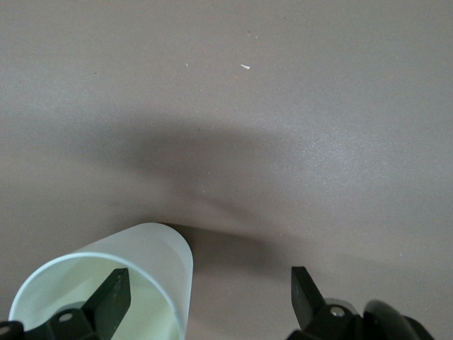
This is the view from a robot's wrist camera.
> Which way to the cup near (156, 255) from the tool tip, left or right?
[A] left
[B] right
A
